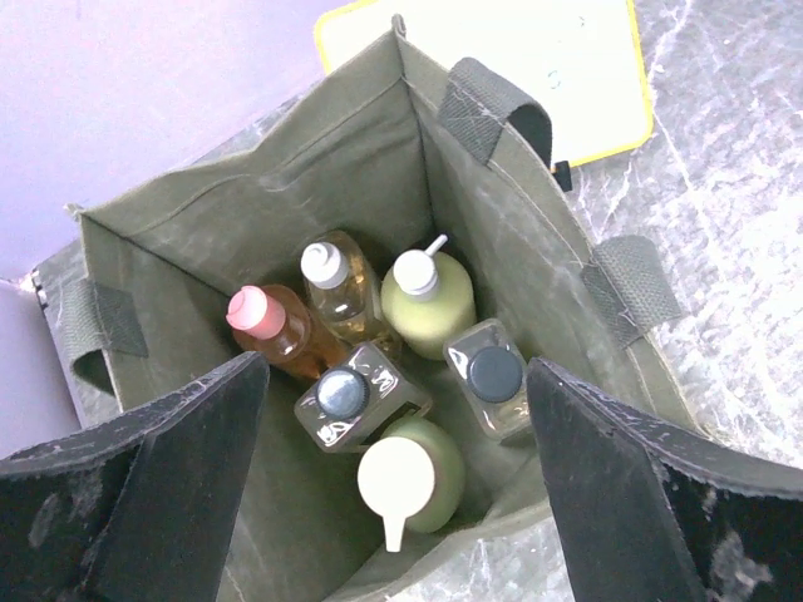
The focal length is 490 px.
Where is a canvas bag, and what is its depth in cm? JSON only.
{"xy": [403, 151], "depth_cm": 33.4}
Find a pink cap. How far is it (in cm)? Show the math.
Position in the image: (255, 314)
Edges: (230, 300), (282, 326)
Apparent size = √((282 - 230)² + (326 - 300)²) = 58 px
True size ≈ 4.0 cm
Depth = focal length × true size / apparent size = 490 × 4.0 / 58 = 33.8 cm
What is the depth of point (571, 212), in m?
0.211
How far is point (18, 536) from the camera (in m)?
0.056
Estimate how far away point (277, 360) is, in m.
0.362
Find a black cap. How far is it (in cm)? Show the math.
Position in the image: (494, 375)
Edges: (494, 346), (494, 401)
Apparent size = 401 - 346 = 55 px
True size ≈ 3.4 cm
Depth = focal length × true size / apparent size = 490 × 3.4 / 55 = 30.3 cm
